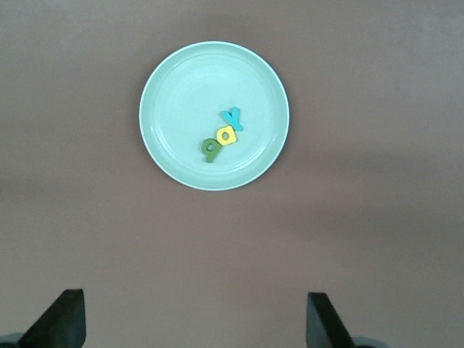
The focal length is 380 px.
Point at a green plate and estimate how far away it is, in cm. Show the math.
Pixel: (172, 113)
Opposite edges: (139, 116), (289, 116)
Size in the image = 289 - 139 = 150 px
Real size ≈ 20.0 cm
Depth = focal length × real size / size in the image = 380 × 20.0 / 150 = 50.7 cm
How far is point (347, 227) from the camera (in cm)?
56.4
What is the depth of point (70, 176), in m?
0.554
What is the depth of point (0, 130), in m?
0.539
